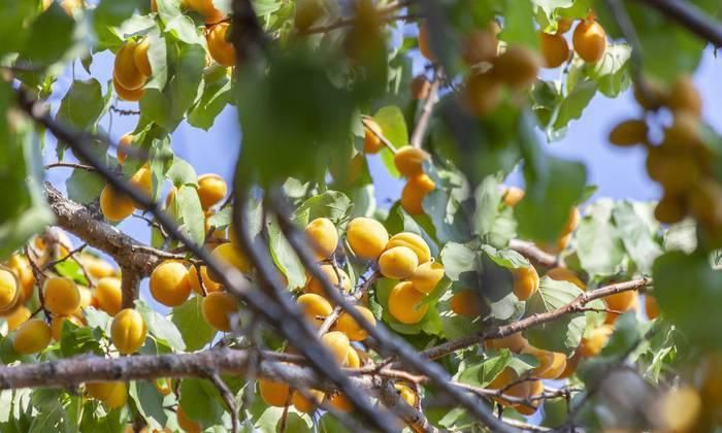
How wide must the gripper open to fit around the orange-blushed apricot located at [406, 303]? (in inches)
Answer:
1.8 inches
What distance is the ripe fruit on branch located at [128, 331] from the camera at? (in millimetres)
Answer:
1700 millimetres
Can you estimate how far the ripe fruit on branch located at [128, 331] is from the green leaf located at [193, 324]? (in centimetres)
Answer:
12.3 centimetres
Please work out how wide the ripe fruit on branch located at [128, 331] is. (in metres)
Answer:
0.039 metres
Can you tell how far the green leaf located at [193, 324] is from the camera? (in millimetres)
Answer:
1808 millimetres
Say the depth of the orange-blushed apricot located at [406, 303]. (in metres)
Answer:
1.771 metres
